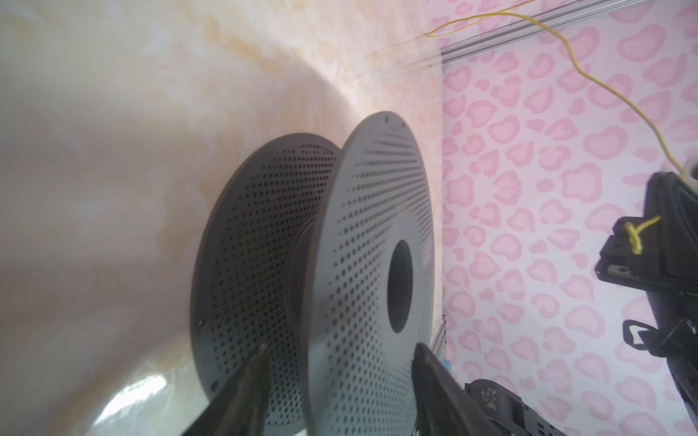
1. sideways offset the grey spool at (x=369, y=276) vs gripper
About 1.4 centimeters to the right.
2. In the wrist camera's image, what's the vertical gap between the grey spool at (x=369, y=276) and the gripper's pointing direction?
1.6 centimeters up in the wrist view.
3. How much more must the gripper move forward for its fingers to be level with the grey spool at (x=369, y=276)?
Estimated 2.6 centimeters.
